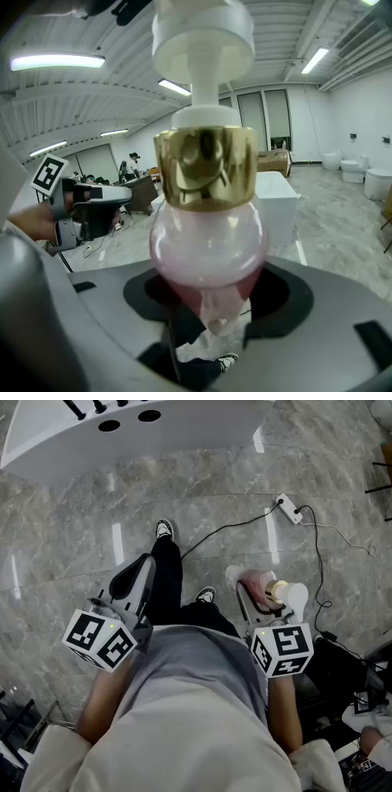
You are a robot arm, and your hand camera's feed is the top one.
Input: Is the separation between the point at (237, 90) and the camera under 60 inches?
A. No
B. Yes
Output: A.
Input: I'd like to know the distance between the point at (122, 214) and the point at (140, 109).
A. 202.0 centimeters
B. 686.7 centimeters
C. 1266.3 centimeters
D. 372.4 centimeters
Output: D.
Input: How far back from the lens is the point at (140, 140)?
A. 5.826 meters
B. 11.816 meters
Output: A.
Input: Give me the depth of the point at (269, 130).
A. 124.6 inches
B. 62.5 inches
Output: A.
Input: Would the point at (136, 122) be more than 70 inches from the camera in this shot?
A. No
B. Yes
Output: B.
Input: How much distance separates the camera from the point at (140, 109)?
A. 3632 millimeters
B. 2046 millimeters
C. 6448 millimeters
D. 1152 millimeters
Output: A.
